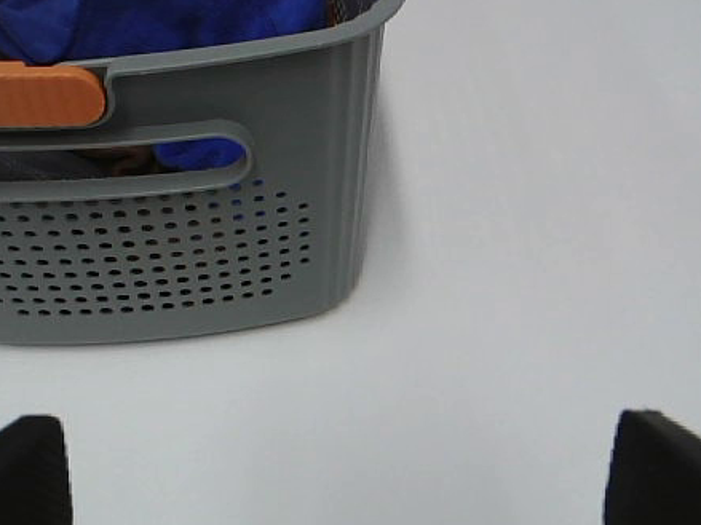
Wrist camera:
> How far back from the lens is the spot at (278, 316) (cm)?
42.7 cm.
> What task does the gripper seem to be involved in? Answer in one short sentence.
It seems to be handling laundry or other cloth items.
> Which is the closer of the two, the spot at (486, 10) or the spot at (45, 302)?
The spot at (45, 302).
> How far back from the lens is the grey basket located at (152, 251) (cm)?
36.2 cm.
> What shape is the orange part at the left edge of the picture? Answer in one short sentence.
The visible part is a rectangle with rounded corners.
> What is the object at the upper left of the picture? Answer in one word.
Basket
